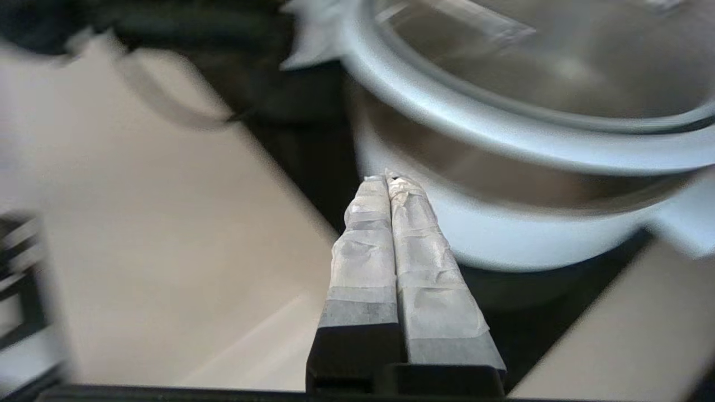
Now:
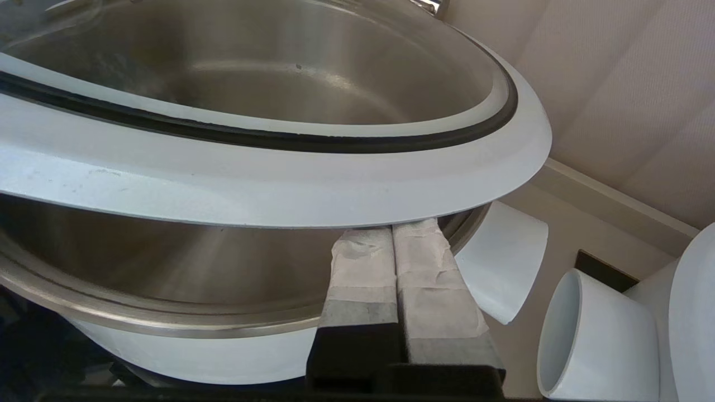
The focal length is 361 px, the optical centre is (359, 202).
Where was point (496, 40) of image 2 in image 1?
out of view
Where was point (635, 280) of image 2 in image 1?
out of view
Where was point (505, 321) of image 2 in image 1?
[701, 254]
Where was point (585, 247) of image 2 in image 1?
out of view
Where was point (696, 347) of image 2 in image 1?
out of view
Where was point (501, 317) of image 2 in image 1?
[701, 251]
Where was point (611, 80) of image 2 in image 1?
out of view
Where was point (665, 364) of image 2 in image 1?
out of view
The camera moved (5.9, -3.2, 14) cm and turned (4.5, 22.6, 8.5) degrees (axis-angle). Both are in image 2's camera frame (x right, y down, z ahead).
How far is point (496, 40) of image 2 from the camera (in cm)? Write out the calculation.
Match in image 1: out of view, so can't triangulate
Depth: about 34.8 cm
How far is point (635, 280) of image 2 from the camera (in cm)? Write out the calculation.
Match in image 1: out of view, so can't triangulate
Depth: about 33.8 cm
